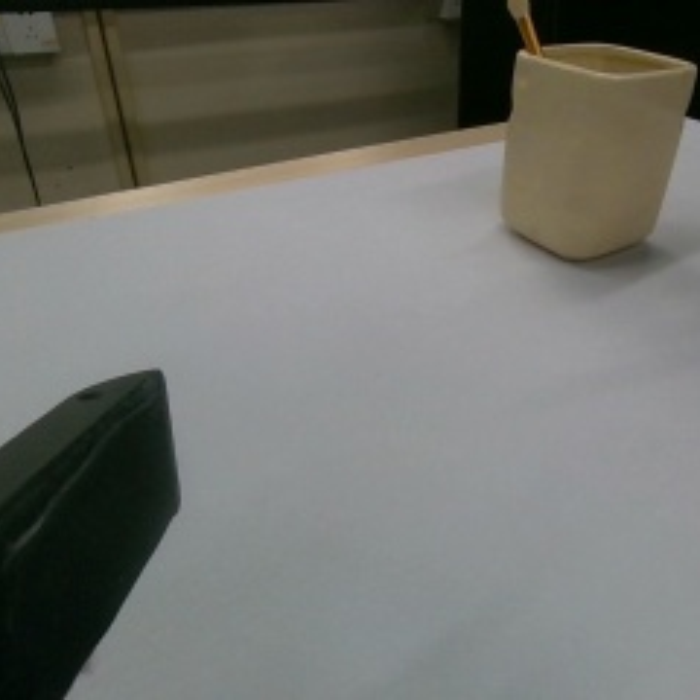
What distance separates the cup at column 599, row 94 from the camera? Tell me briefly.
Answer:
Roughly 32.9 centimeters from the viewpoint.
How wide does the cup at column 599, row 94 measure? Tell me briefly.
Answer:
Something like 9.8 centimeters.
